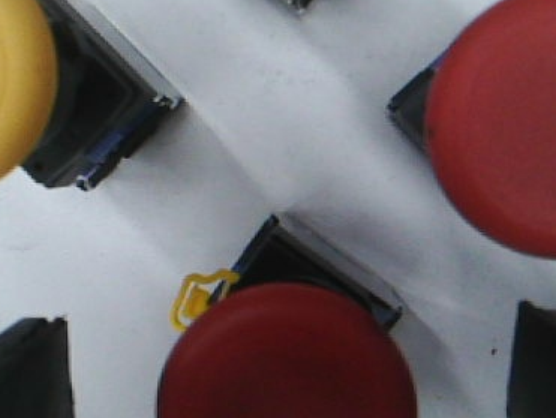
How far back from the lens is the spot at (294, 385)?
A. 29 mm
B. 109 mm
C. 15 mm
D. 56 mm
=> B
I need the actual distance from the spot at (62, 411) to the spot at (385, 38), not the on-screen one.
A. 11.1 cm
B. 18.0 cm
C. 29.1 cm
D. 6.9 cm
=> A
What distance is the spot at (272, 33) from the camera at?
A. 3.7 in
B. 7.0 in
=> B
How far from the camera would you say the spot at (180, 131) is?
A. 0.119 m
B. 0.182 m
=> B
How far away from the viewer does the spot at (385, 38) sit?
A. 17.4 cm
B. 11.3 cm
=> A
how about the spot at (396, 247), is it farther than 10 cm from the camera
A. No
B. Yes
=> B
